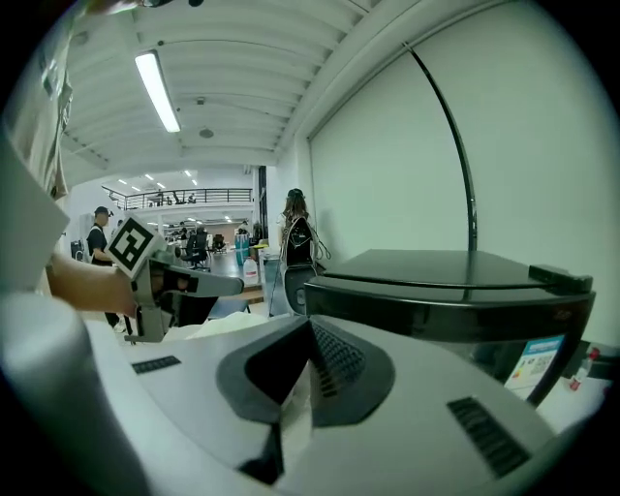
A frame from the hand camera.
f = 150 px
Could you estimate how far the spot at pixel (352, 275) is from the camera?
A. 9.9 cm B. 5.0 cm C. 19.6 cm
C
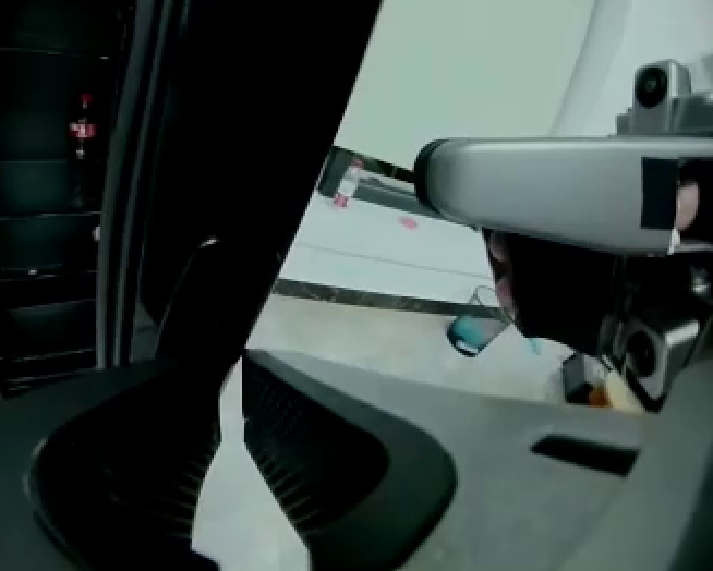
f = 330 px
Could you estimate how far the fridge @ (14, 186) is from the camera?
A. 24.6 cm B. 41.4 cm
B
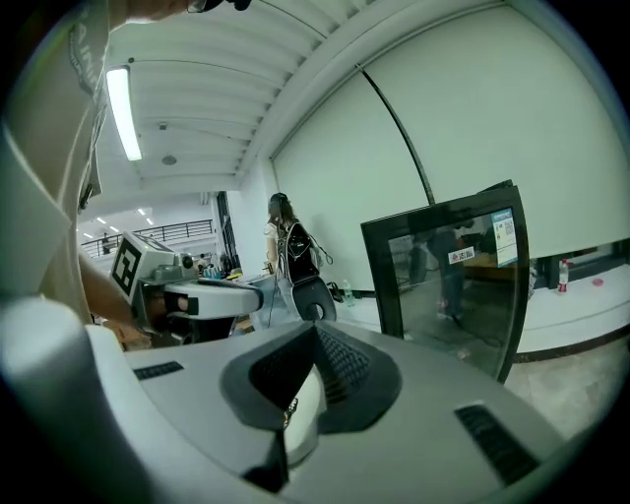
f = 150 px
Could you estimate how far the spot at pixel (333, 199) is from the camera?
A. 73.2 cm B. 52.1 cm C. 144.2 cm D. 102.7 cm
C
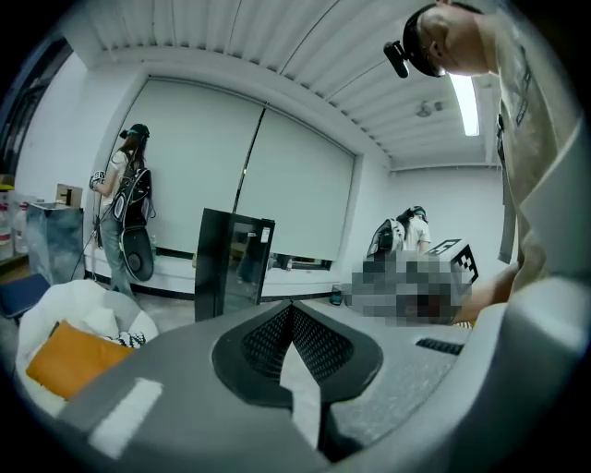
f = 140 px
Could you estimate how far the spot at pixel (265, 248) is from the camera?
A. 263.4 cm B. 161.7 cm C. 99.3 cm D. 60.9 cm
C
